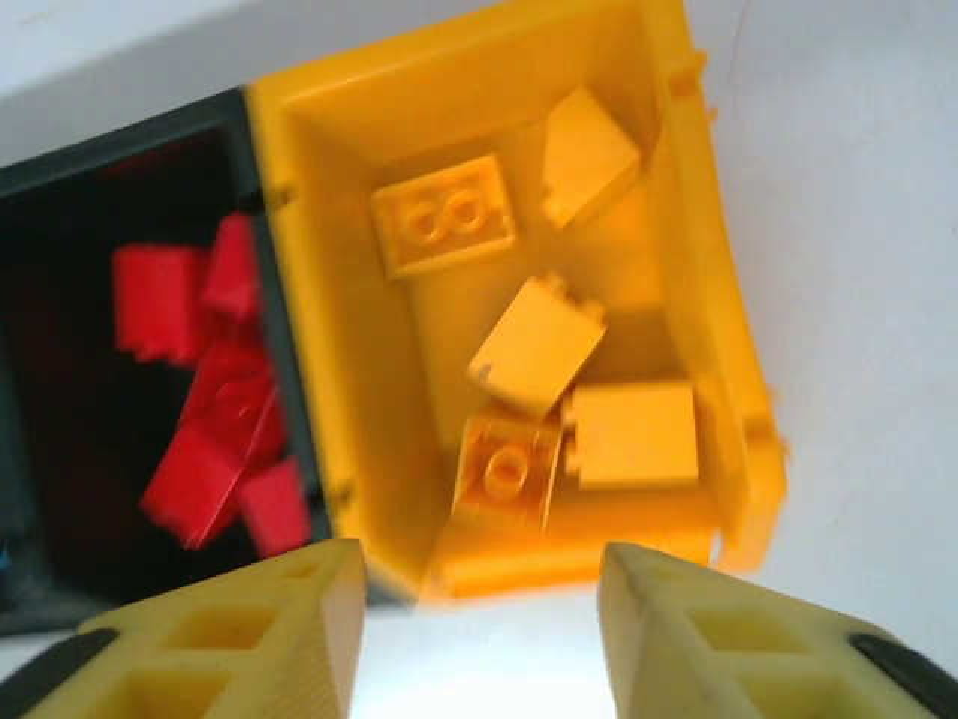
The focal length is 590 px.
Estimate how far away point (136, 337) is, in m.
0.23
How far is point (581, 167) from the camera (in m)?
0.19
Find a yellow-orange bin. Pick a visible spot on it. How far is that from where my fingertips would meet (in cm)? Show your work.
Where the fingertips would meet: pixel (484, 570), depth ≈ 9.4 cm
Yellow-orange bin: pixel (720, 300), depth ≈ 14.8 cm
Forward = object depth − fingertip depth = 14.8 − 9.4 = 5.4 cm
Right of the fingertips ≈ 6.0 cm
Down from the fingertips ≈ -4.9 cm
Straight-line distance = √(forward² + right² + down²) = √(5.4² + 6.0² + (-4.9)²) = 9.4 cm
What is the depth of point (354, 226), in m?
0.20
